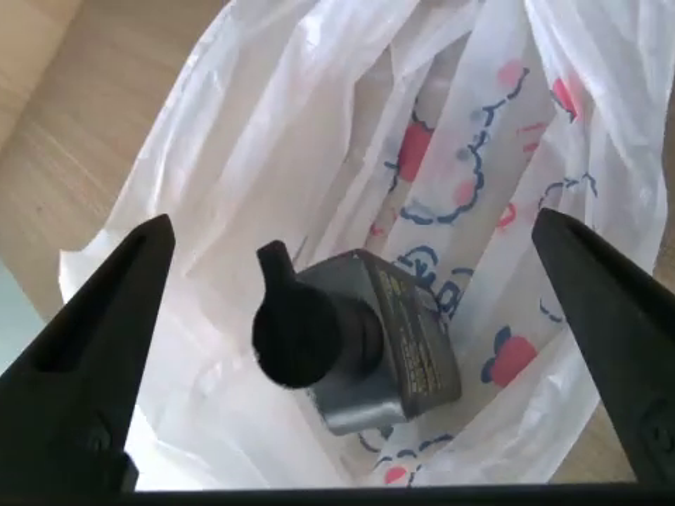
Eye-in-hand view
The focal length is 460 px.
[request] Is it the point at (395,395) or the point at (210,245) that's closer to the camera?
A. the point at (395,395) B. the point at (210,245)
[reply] A
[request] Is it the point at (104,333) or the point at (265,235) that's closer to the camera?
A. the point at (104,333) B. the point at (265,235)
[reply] A
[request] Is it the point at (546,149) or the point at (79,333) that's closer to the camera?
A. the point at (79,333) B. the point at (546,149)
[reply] A
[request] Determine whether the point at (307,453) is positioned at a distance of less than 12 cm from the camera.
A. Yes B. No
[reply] B
